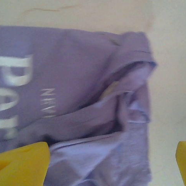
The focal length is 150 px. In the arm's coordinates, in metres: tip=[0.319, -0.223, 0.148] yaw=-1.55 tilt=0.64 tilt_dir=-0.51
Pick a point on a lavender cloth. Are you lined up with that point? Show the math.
Lavender cloth: pixel (75, 89)
Where the gripper would land if lowered straight down: (86, 130)
Gap right in the picture ≈ -0.009 m
Gap up in the picture ≈ 0.050 m
Picture right, in the arm's axes = (cos(yaw), sin(yaw)) = (cos(-1.55), sin(-1.55)) = (0.021, -1.000)
Picture up, in the arm's axes = (-sin(yaw), cos(yaw)) = (1.000, 0.021)
Move = gap right · picture right + gap up · picture up = -0.009 · (0.021, -1.000) + 0.050 · (1.000, 0.021) = (0.050, 0.010) m
New position = tip + move = (0.319, -0.223) + (0.050, 0.010) = (0.369, -0.213) m
Length of the move = √(0.050² + 0.010²) = 0.051 m
Lined up (within 0.02 m)? 0.051 ≥ 0.02, so no
